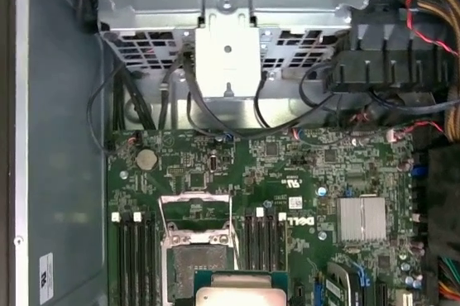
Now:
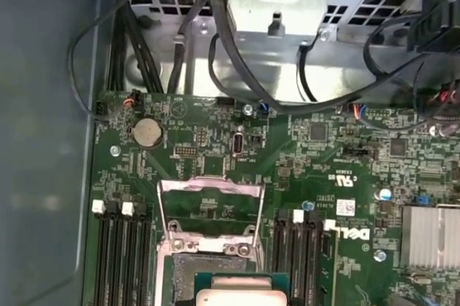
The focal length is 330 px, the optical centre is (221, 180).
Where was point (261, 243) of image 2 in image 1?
[235, 233]
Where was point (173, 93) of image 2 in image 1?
[162, 128]
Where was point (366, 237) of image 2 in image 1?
[312, 223]
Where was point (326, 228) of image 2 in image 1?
[280, 219]
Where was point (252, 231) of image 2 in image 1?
[228, 226]
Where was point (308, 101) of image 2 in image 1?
[263, 126]
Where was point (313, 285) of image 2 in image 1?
[276, 261]
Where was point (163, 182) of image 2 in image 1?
[162, 197]
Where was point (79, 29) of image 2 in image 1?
[92, 91]
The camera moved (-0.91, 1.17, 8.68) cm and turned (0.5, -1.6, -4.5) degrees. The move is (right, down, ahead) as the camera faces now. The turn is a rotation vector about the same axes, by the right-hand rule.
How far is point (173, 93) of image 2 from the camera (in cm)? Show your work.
Match in image 1: (162, 128)
Lens distortion: small
Without the rotation = (162, 128) rotated by (-0.5, 1.6, 4.5) degrees = (176, 127)
Shift in y = 127 - 93 = 34 px
Pixels from centre = 127 - 180 = -53 px
Depth = (focal length × move down - pixels from centre × move ahead) / shift = (330 × 1.17 - (-53) × 8.68) / 34 = (386.1 - (-460.04)) / 34 = 846.14 / 34 = 24.9 cm
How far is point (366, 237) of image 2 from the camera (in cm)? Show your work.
Match in image 1: (312, 223)
Lens distortion: small
Without the rotation = (312, 223) rotated by (-0.5, 1.6, 4.5) degrees = (318, 234)
Shift in x = 318 - 366 = -48 px
Pixels from centre = 318 - 221 = 97 px
Depth = (focal length × move right - pixels from centre × move ahead) / shift = (330 × (-0.91) - 97 × 8.68) / (-48) = (-300.3 - 841.96) / (-48) = -1142.26 / (-48) = 23.8 cm
